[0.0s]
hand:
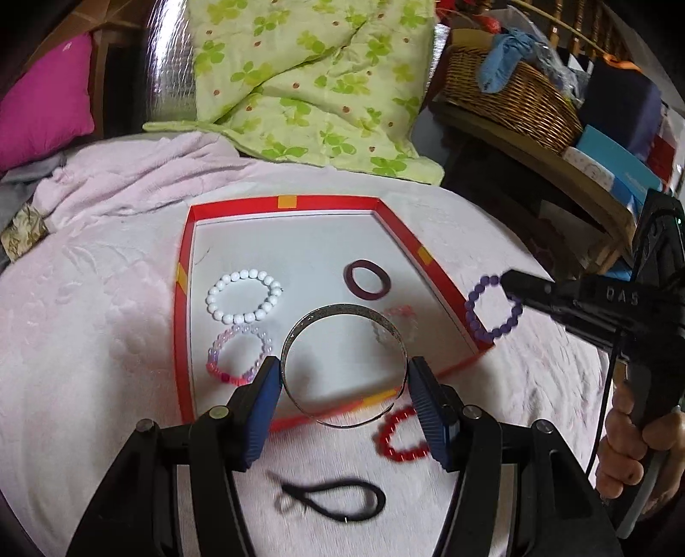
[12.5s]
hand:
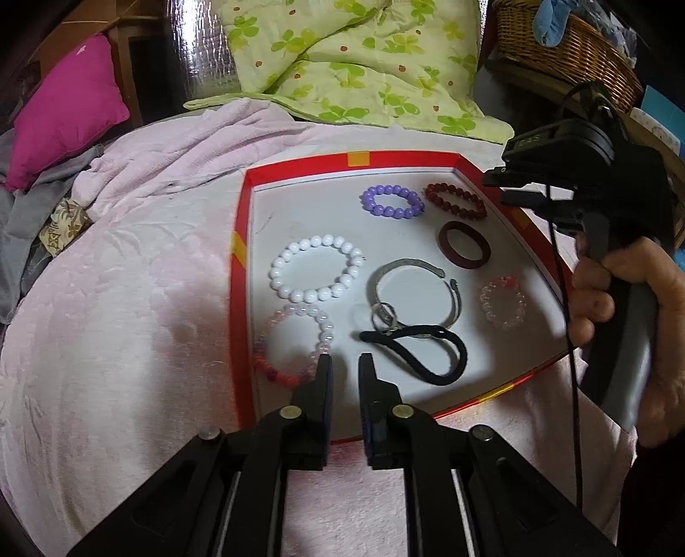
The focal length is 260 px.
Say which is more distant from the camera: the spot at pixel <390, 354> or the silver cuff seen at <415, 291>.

the silver cuff seen at <415, 291>

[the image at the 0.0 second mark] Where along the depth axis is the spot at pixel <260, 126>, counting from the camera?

56.4 centimeters

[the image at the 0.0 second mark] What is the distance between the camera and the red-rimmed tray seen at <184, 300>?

19.6 centimeters

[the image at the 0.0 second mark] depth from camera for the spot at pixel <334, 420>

17.1 centimeters

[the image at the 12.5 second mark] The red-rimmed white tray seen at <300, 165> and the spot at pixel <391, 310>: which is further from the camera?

the red-rimmed white tray seen at <300, 165>

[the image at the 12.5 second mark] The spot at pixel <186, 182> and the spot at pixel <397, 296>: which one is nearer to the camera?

the spot at pixel <397, 296>

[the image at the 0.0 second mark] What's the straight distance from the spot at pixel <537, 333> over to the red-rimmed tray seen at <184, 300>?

43.4 centimeters

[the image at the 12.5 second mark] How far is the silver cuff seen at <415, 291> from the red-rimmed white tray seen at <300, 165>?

18.6 centimeters

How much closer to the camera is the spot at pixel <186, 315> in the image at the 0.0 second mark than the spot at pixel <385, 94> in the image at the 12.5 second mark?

31.1 centimeters

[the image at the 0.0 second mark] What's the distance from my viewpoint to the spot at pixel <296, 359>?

19.7 centimeters

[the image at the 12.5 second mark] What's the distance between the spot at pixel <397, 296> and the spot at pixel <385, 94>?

59.3 centimeters

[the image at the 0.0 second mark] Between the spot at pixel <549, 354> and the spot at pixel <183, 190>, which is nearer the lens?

the spot at pixel <549, 354>

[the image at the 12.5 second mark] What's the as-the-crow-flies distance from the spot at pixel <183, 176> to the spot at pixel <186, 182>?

1.3 centimeters

